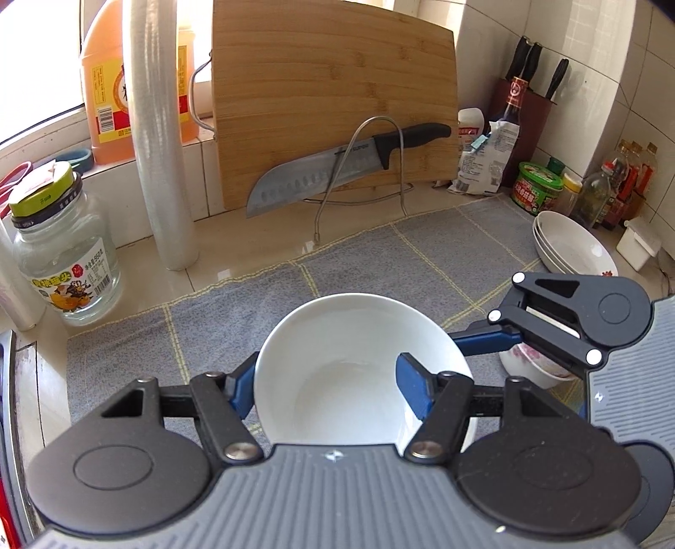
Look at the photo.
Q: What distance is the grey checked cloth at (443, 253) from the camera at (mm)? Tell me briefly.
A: Around 399 millimeters.
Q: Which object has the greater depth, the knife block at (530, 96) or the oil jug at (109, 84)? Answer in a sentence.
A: The more distant is the knife block.
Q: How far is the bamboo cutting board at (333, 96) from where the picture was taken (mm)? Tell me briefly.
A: Close to 318 millimeters.
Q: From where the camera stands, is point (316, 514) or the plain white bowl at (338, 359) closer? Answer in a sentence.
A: I'd say point (316, 514).
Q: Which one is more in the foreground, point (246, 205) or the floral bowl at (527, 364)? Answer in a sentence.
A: That's the floral bowl at (527, 364).
